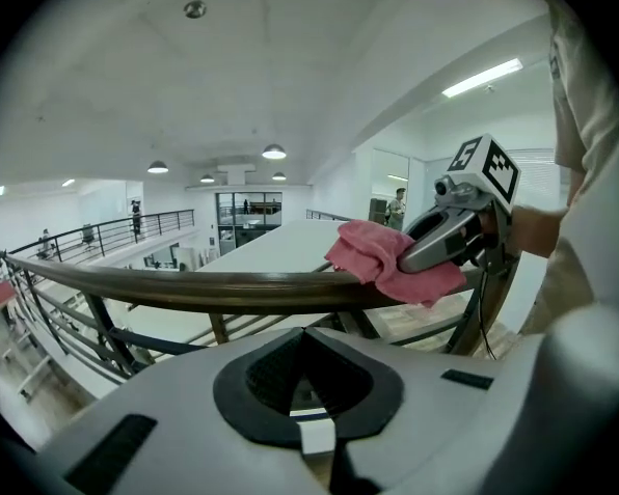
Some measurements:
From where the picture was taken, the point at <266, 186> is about 6.9 m away.
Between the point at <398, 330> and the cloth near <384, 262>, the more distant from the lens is the point at <398, 330>.
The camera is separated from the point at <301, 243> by 1.9 m.
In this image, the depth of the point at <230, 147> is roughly 4.8 m.
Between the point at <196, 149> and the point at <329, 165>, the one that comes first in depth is the point at <329, 165>.
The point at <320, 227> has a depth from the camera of 1.9 m.
